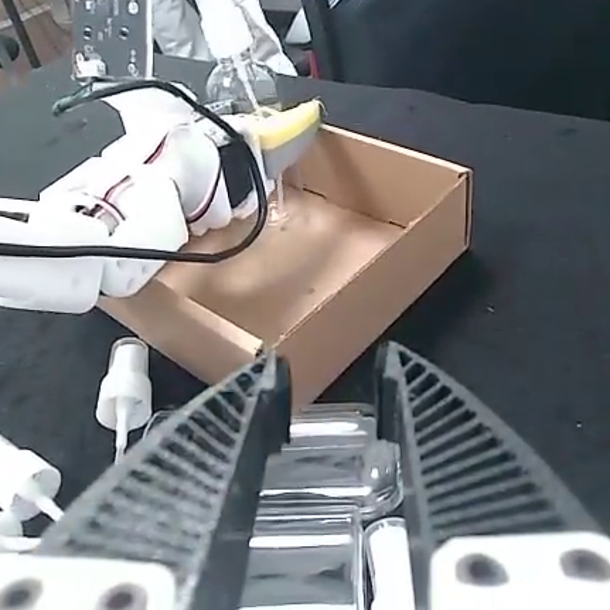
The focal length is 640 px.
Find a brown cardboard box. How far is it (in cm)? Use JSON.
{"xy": [377, 227], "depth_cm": 38.9}
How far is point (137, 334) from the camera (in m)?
0.340
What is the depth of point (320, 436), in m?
0.254
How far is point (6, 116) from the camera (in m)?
0.593
